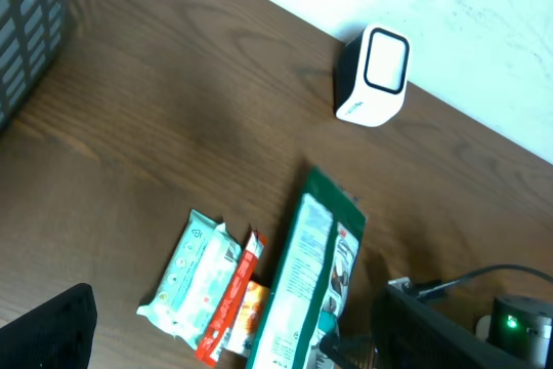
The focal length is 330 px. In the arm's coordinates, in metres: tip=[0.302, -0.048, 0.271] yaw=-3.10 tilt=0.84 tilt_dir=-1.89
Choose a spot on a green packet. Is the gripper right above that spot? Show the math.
Green packet: pixel (306, 301)
Going straight down, the gripper lands at: (128, 293)
Error right in the image ≈ 0.194 m
Error up in the image ≈ -0.007 m
Image right, in the arm's axes = (cos(yaw), sin(yaw)) = (cos(-3.10), sin(-3.10)) = (-0.999, -0.042)
Image up, in the arm's axes = (-sin(yaw), cos(yaw)) = (0.042, -0.999)
Move = error right * image right + error up * image up = 0.194 * (-0.999, -0.042) + (-0.007) * (0.042, -0.999) = (-0.194, -0.001) m
Goal = tip + move = (0.302, -0.048) + (-0.194, -0.001) = (0.108, -0.049) m
Length of the move = sqrt((-0.194)^2 + (-0.001)^2) = 0.194 m
Lined up (within 0.02 m)? 0.194 >= 0.02, so no
